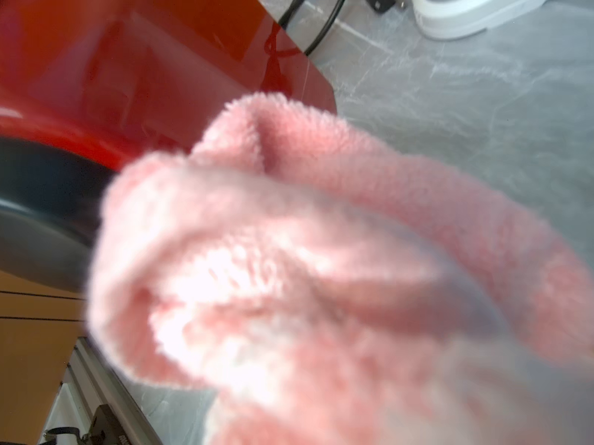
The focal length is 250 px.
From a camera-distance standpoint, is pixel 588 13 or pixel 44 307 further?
pixel 44 307

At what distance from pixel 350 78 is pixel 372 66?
0.023 m

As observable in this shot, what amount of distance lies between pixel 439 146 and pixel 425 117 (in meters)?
0.028

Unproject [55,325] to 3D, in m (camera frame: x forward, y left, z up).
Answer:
(0.458, 0.446, -0.177)

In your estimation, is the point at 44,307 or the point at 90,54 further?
the point at 44,307

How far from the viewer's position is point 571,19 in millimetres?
153

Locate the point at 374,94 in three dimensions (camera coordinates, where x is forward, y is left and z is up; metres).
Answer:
(0.228, -0.071, 0.110)

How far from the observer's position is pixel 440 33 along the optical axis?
0.195m

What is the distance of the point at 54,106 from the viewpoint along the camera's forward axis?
2.79 inches

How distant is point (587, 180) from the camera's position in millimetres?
127

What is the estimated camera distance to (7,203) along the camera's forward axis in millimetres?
66

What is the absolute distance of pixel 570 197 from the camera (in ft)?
0.424

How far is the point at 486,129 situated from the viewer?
162 millimetres

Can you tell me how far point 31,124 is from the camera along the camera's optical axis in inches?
2.65

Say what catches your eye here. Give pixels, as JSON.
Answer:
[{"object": "pink cloth", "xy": [330, 269]}]

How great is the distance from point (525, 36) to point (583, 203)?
0.114 m

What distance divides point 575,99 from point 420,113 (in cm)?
8.2

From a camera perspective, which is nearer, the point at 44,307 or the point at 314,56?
the point at 314,56
